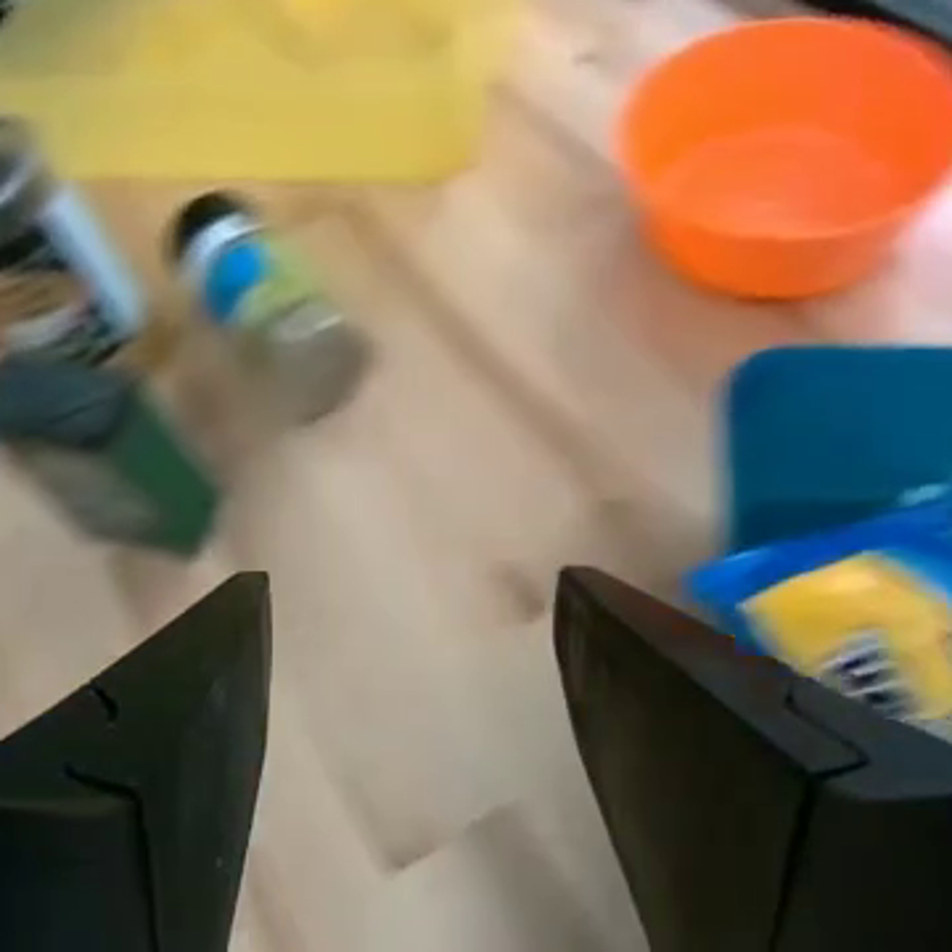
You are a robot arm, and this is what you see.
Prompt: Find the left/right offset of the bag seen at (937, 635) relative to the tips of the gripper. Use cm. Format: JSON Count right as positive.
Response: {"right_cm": 12}

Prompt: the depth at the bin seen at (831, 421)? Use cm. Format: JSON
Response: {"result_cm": 24}

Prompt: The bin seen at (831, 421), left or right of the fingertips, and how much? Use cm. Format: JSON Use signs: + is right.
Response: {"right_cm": 12}

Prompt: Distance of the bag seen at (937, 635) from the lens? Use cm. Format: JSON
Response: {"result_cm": 19}

